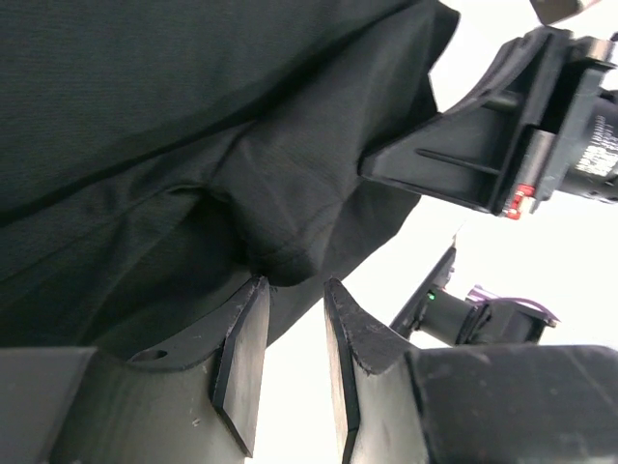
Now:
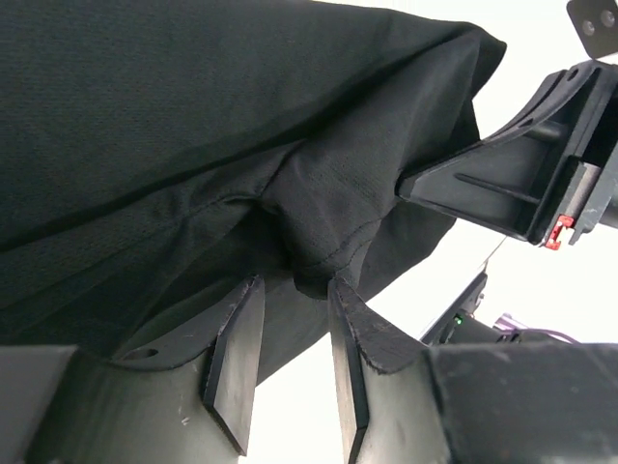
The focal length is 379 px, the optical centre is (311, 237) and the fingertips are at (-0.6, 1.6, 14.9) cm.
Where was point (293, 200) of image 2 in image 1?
[243, 187]
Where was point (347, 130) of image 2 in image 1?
[299, 108]
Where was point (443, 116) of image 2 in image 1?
[401, 90]
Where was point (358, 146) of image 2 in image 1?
[312, 125]
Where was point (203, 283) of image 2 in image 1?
[157, 280]
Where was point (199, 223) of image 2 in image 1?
[141, 217]
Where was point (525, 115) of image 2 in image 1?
[482, 85]
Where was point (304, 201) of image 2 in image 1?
[256, 187]
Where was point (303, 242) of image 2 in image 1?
[257, 230]
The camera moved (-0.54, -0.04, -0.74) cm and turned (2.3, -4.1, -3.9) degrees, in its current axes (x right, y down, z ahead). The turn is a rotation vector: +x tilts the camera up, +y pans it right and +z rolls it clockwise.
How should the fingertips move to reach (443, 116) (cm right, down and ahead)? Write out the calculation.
In image 1: (401, 90)
Lens distortion: small
With the camera's turn undone = (401, 90) rotated by (-2.3, 4.1, 3.9) degrees = (438, 112)
Disparity in x = 438 - 443 = -5 px, too small to triangulate
Depth ≈ 22.1 cm
Right of the camera = (x - centre x) × depth / focal length = (443 - 311) × 22.1 / 379 = 7.7 cm
Down from the camera = (y - centre y) × depth / focal length = (116 - 237) × 22.1 / 379 = -7.1 cm
Offset = (right, down, depth) - fingertips = (7.7, -7.1, 22.1) - (-0.6, 1.6, 14.9) = (8.3, -8.7, 7.2) cm
Is that point where the fingertips would close? no
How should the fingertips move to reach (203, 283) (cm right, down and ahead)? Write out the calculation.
In image 1: (157, 280)
Lens distortion: small
With the camera's turn undone = (157, 280) rotated by (-2.3, 4.1, 3.9) degrees = (184, 285)
Disparity in x = 184 - 203 = -19 px
Pixels from centre = 184 - 311 = -127 px
Depth = (focal length × move right - pixels from centre × move ahead) / disparity = (379 × (-0.54) - (-127) × (-0.74)) / (-19) = (-204.66 - 93.98) / (-19) = -298.64 / (-19) = 15.7 cm
Right of the camera = (x - centre x) × depth / focal length = (203 - 311) × 15.7 / 379 = -4.5 cm
Down from the camera = (y - centre y) × depth / focal length = (283 - 237) × 15.7 / 379 = 1.9 cm
Offset = (right, down, depth) - fingertips = (-4.5, 1.9, 15.7) - (-0.6, 1.6, 14.9) = (-3.9, 0.3, 0.8) cm
Is that point where the fingertips would close? maybe
